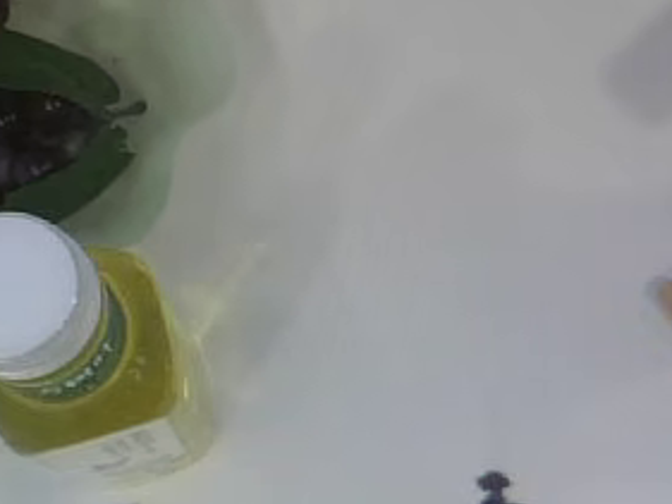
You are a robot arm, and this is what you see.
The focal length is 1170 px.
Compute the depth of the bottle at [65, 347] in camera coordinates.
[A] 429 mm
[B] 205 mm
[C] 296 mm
[C]
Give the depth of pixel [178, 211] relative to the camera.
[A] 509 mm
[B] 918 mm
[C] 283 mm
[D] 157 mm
[A]
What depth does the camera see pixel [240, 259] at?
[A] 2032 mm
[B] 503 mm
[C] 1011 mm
[B]
